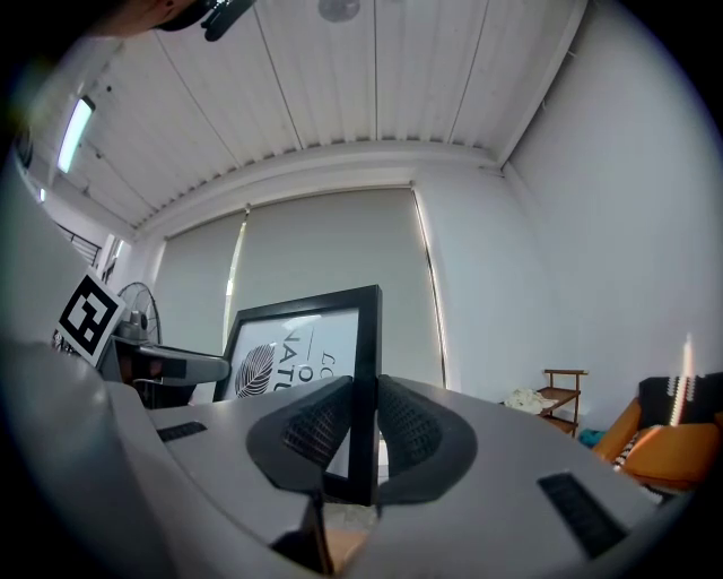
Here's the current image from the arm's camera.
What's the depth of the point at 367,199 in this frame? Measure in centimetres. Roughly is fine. The depth is 165 centimetres.
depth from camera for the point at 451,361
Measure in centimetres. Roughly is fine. Roughly 113 centimetres from the viewpoint.
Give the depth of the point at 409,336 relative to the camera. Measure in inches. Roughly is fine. Around 51 inches.
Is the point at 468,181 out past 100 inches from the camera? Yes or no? No
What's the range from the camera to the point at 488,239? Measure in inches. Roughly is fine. Approximately 50 inches.
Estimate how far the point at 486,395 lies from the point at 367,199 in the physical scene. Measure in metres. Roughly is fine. About 1.98 metres, straight-line.
